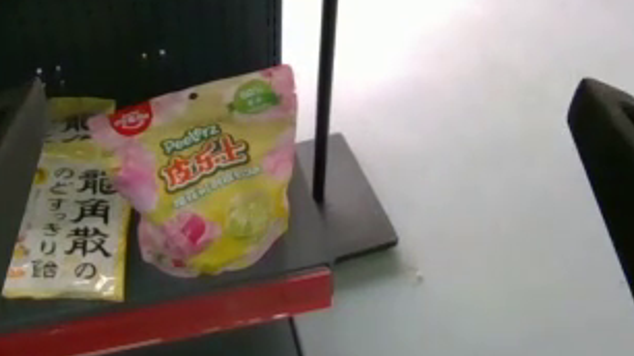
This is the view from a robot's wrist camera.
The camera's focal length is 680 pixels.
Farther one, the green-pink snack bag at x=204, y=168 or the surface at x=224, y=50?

the surface at x=224, y=50

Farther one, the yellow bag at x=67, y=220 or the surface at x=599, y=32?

the surface at x=599, y=32

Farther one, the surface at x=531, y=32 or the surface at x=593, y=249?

the surface at x=531, y=32

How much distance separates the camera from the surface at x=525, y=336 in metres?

1.35 m

